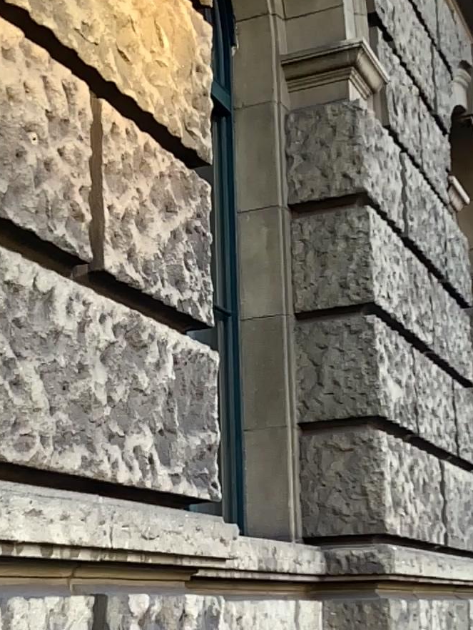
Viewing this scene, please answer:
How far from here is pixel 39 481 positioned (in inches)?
92.3

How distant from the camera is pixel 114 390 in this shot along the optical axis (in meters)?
2.73

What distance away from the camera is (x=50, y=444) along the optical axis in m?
2.42

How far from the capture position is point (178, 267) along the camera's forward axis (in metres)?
3.20

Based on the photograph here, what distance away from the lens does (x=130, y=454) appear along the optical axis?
2.76 meters

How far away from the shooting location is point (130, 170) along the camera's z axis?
2962mm

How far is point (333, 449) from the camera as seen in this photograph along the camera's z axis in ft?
15.9

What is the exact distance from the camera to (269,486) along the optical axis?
16.0 feet
